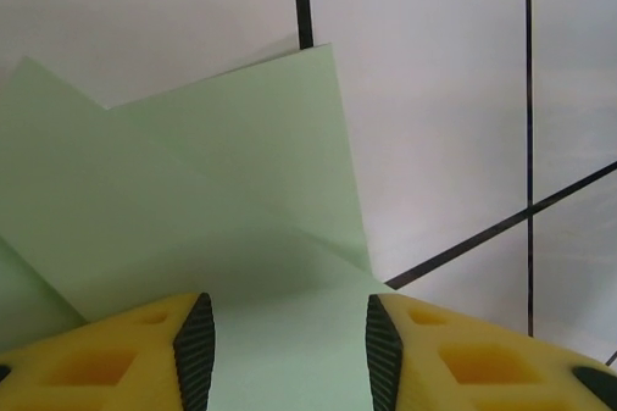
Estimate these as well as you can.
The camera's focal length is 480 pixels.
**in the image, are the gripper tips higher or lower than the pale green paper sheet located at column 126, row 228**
Lower.

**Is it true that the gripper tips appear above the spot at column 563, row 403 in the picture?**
Yes.

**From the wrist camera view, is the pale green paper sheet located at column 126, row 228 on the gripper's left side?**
Yes.

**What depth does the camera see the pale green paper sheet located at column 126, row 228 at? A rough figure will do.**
About 3 inches.

